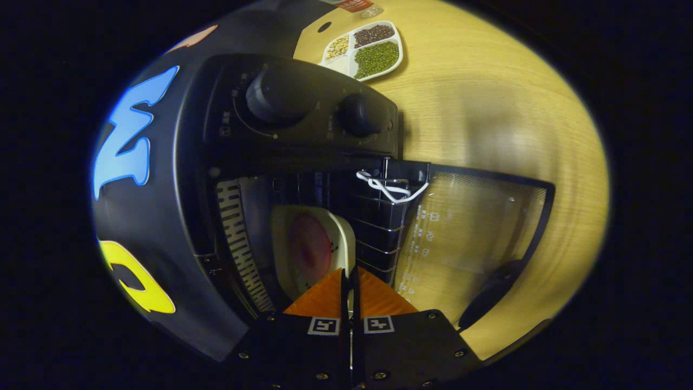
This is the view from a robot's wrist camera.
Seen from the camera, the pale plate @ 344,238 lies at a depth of 13.1 cm.
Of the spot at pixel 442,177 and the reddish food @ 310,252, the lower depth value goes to the spot at pixel 442,177.
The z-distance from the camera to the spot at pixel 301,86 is 6.7 cm.
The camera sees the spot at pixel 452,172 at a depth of 13.8 cm.
